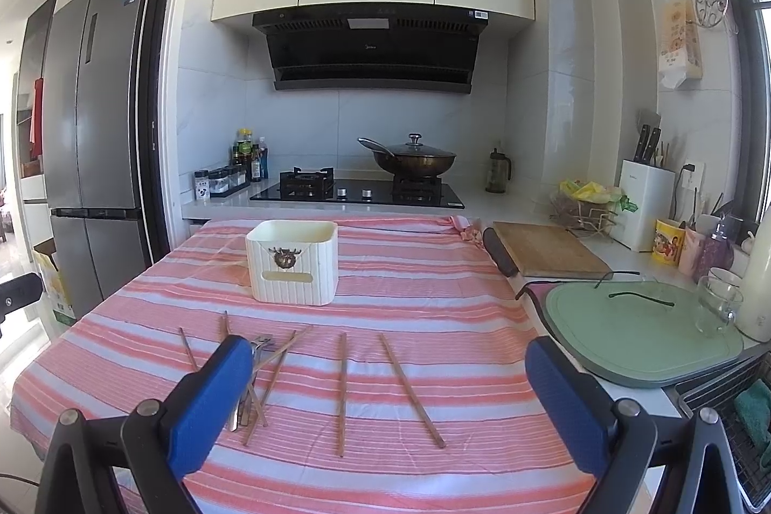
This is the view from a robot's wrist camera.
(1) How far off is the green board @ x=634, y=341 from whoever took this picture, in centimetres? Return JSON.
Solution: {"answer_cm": 36.4}
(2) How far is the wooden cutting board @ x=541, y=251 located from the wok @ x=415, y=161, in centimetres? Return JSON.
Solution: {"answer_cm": 59.7}
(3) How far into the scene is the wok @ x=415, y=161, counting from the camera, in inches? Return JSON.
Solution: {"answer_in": 45.1}
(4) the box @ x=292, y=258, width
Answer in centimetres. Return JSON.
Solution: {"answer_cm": 16.8}
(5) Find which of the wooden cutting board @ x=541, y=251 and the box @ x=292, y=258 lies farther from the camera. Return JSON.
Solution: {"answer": "wooden cutting board"}
